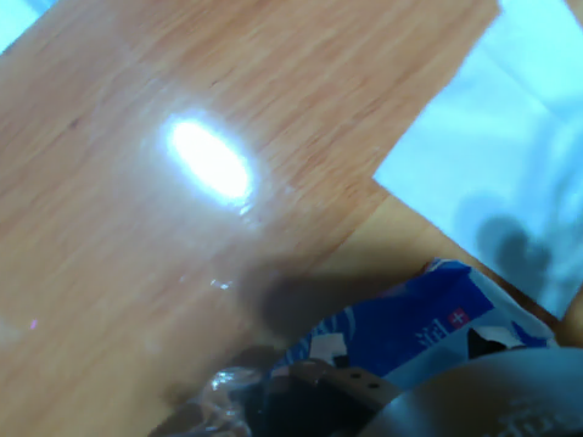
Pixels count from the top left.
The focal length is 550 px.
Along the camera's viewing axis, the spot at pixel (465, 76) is 262 millimeters out.
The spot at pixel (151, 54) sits 248 millimeters from the camera.
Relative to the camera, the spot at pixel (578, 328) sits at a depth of 267 millimeters.
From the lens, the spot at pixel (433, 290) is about 225 millimeters away.
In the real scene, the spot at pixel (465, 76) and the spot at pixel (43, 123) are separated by 193 millimeters, point to point.
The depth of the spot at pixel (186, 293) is 249 millimeters.
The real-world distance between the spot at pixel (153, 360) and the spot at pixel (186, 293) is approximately 32 millimeters.
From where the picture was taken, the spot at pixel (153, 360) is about 247 millimeters away.
